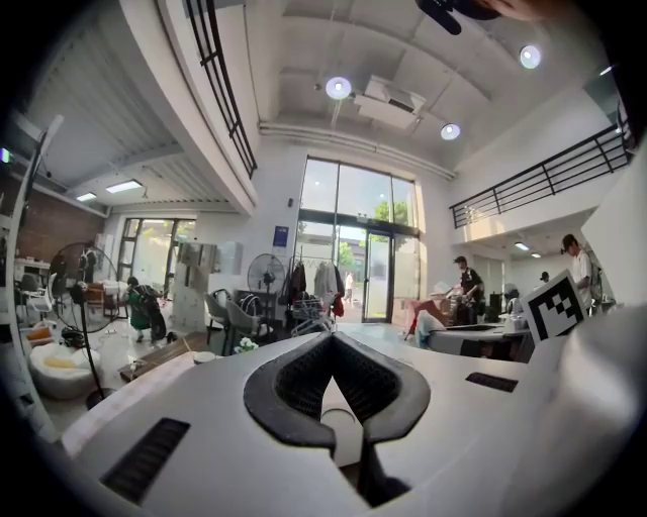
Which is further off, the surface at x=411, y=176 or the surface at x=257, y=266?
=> surface at x=411, y=176
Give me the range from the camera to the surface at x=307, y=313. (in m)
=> 2.36
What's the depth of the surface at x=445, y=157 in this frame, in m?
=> 4.14
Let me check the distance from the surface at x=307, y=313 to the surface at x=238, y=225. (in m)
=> 2.50
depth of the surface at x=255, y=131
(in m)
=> 2.97
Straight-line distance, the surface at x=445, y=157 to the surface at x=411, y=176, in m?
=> 1.80
